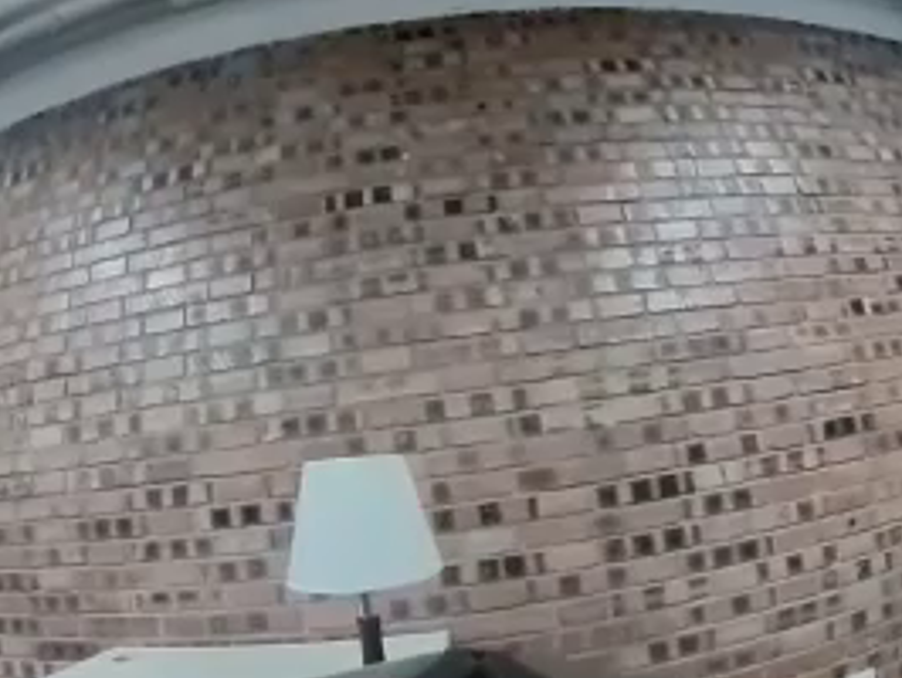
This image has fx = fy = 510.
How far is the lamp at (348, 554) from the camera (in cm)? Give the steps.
Real size ≈ 19.1 cm
Opposite edges: (294, 547), (438, 566)
Apparent size = √((438 − 294)² + (566 − 547)²) = 145 px
Distance = focal length × real size ÷ apparent size = 510 × 19.1 ÷ 145 = 67.2 cm
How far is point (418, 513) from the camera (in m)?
0.694
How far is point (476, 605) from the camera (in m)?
1.056
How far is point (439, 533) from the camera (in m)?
1.079
